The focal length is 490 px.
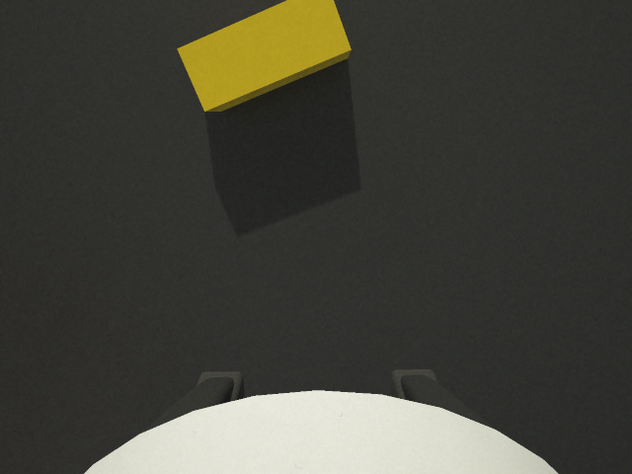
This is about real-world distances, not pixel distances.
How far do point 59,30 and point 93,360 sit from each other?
165 mm

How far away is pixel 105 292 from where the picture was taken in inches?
9.85

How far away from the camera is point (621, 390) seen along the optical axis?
0.258 m

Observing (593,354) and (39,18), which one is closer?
(39,18)

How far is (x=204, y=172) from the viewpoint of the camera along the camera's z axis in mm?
234

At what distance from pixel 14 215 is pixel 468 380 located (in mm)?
247

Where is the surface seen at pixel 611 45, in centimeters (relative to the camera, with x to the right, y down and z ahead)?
(13.1, -8.5, 21.6)

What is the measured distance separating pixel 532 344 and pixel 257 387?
0.147 metres

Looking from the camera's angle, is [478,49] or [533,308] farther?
[533,308]

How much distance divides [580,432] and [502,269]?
106 millimetres

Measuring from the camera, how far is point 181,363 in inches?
10.21

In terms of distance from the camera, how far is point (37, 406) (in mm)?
268

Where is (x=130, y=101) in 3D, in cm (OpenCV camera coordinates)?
(-8.6, -6.3, 22.6)

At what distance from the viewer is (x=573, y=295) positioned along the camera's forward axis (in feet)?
0.804

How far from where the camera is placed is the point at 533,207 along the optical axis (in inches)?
9.23

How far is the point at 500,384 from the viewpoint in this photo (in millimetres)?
258

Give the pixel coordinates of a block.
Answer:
[265,52]

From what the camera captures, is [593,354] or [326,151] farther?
[593,354]
